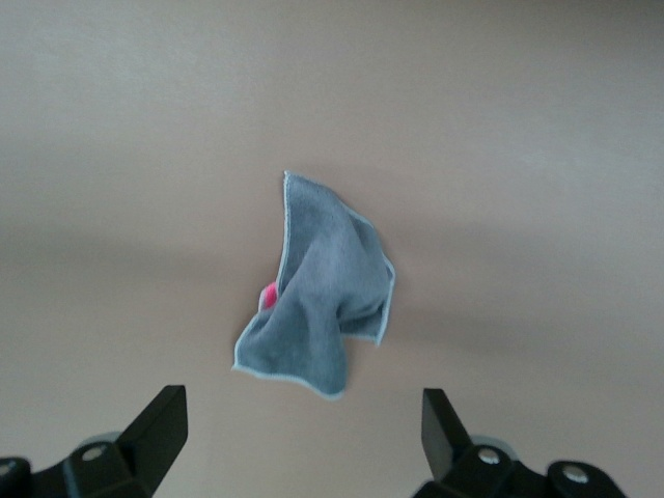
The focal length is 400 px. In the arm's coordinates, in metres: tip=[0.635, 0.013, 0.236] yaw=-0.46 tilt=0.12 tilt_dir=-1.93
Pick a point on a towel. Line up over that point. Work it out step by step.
Towel: pixel (333, 285)
Spot straight below the gripper: (317, 266)
Gap right in the image: about 0.014 m
Gap up in the image: about -0.010 m
Image right, in the arm's axes = (cos(yaw), sin(yaw)) = (cos(-0.46), sin(-0.46)) = (0.896, -0.444)
Image up, in the arm's axes = (-sin(yaw), cos(yaw)) = (0.444, 0.896)
Move = gap right * image right + gap up * image up = 0.014 * (0.896, -0.444) + (-0.010) * (0.444, 0.896) = (0.008, -0.015) m
New position = tip + move = (0.635, 0.013) + (0.008, -0.015) = (0.643, -0.002) m
Length of the move = sqrt(0.008^2 + (-0.015)^2) = 0.017 m
Lined up to begin with (within 0.02 m)? 0.017 < 0.02, so yes
